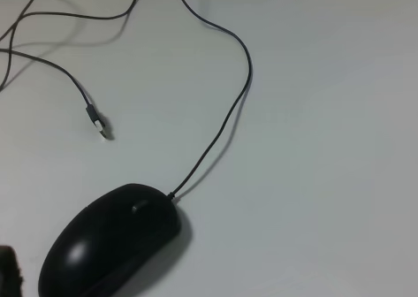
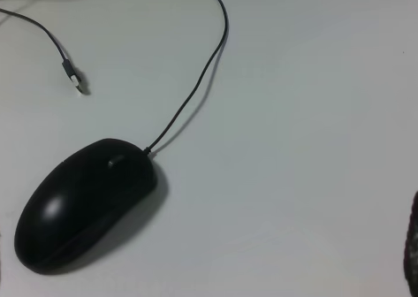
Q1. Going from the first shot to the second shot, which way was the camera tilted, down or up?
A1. down

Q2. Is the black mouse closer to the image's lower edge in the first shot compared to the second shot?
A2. yes

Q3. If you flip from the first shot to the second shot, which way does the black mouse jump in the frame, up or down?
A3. up

